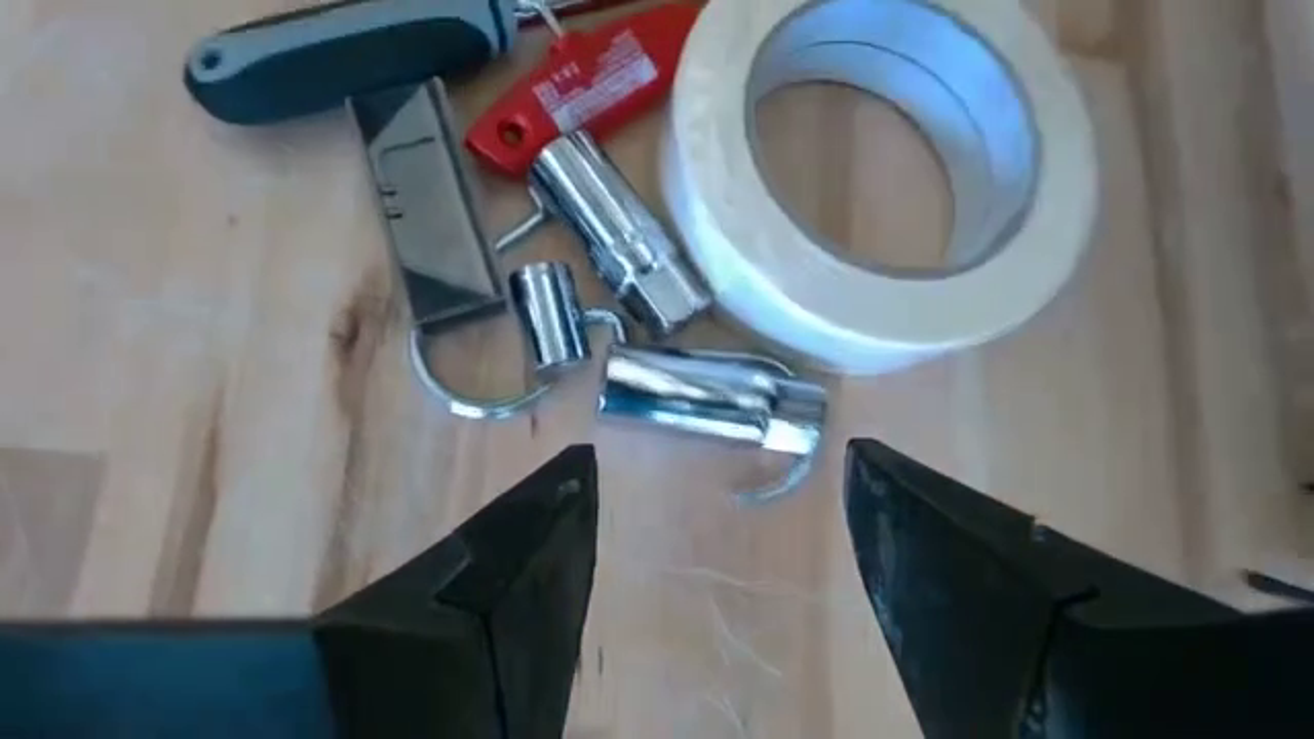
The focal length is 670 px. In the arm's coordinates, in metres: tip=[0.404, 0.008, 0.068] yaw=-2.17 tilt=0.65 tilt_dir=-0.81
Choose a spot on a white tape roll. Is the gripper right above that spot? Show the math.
White tape roll: pixel (955, 58)
Where the gripper would land: (654, 508)
Gap right in the picture ≈ 0.081 m
Gap up in the picture ≈ 0.123 m
Picture right, in the arm's axes = (cos(yaw), sin(yaw)) = (cos(-2.17), sin(-2.17)) = (-0.564, -0.826)
Picture up, in the arm's axes = (-sin(yaw), cos(yaw)) = (0.826, -0.564)
Move = gap right × picture right + gap up × picture up = 0.081 × (-0.564, -0.826) + 0.123 × (0.826, -0.564) = (0.056, -0.136) m
Goal = tip + move = (0.404, 0.008) + (0.056, -0.136) = (0.460, -0.128) m
Distance to move = √(0.056² + (-0.136)²) = 0.147 m
Lined up (within 0.02 m)? 0.147 ≥ 0.02, so no
